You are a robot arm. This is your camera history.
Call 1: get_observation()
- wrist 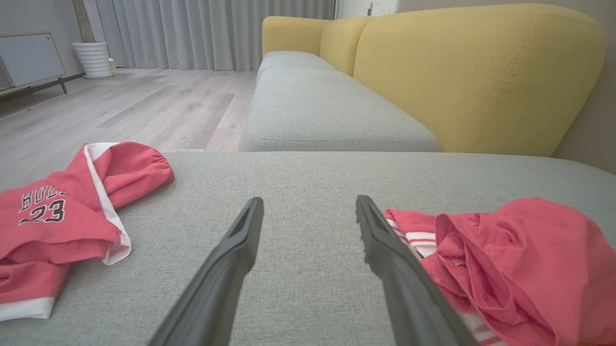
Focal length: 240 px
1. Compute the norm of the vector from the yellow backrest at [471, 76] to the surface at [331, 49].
66.7 inches
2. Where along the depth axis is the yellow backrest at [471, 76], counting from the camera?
24.0 inches
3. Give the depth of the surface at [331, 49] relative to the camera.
80.0 inches
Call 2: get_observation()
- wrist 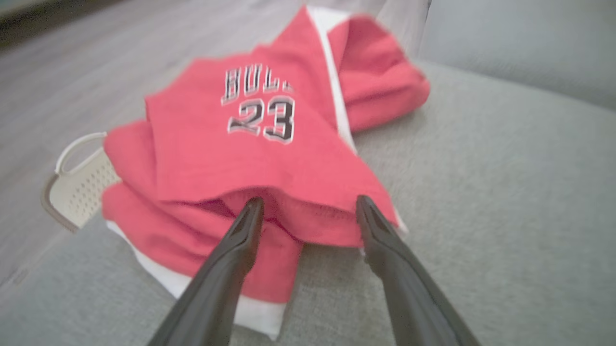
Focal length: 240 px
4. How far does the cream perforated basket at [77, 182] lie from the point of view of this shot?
17.2 inches
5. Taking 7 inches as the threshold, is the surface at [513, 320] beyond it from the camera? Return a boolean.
false
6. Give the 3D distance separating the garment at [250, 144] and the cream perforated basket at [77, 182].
20.7 inches
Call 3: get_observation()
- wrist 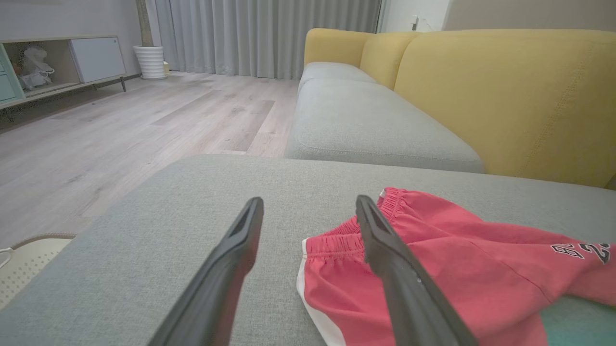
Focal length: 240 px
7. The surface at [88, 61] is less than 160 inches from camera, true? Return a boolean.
true
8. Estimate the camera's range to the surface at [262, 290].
8.7 inches
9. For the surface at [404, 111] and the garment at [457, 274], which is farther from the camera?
the surface at [404, 111]
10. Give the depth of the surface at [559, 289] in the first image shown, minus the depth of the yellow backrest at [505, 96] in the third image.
-19.4 inches
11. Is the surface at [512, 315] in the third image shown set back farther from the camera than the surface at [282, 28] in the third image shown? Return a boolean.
false
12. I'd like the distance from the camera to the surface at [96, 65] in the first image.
98.4 inches
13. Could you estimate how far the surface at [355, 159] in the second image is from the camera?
4.9 inches
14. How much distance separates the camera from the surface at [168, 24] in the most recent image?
126.9 inches
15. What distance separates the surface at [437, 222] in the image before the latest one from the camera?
5.1 inches
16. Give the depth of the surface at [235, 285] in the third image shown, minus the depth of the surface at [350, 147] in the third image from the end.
-21.2 inches
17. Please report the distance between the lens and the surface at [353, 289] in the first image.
8.0 inches
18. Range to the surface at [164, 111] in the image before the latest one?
5.8 inches
